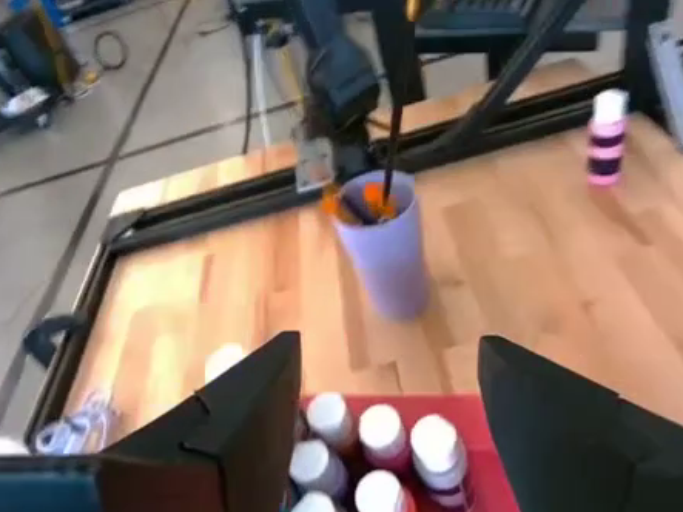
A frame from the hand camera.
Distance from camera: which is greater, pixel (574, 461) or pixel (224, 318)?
Pixel (224, 318).
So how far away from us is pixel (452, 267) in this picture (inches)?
20.6 inches.
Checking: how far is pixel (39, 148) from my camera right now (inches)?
139.8 inches.
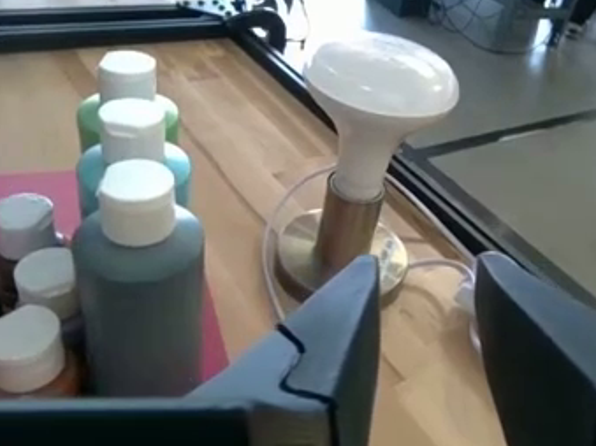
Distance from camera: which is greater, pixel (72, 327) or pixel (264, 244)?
Pixel (264, 244).
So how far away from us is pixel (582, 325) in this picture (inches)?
2.8 inches.
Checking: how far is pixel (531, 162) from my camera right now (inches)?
91.5 inches.
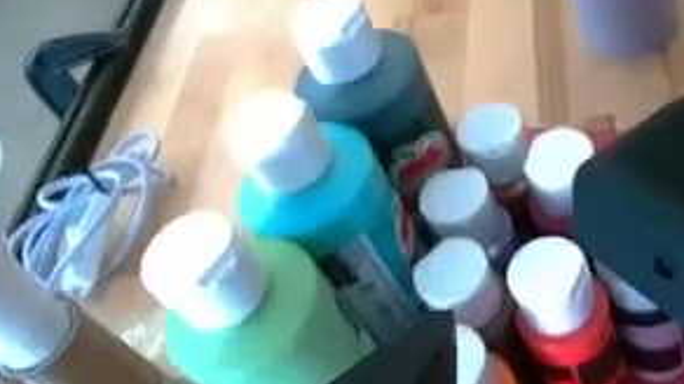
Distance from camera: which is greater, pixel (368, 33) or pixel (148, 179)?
Pixel (148, 179).
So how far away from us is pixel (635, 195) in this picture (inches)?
5.7 inches.
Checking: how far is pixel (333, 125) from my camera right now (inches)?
10.8 inches.
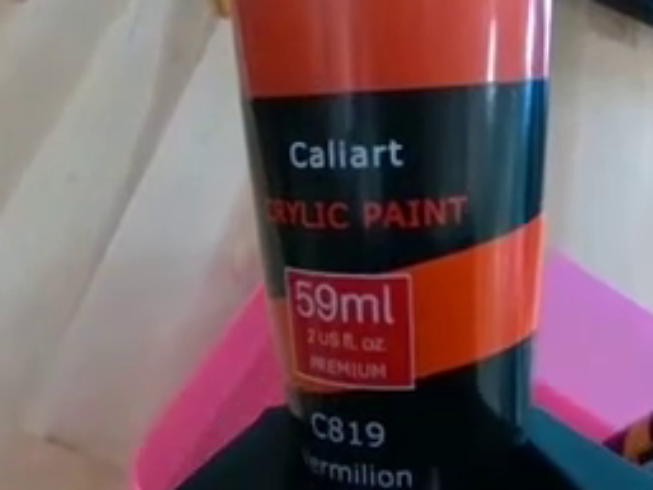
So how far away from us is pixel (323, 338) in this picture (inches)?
3.3 inches.
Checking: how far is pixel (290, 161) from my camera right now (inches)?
3.2 inches.
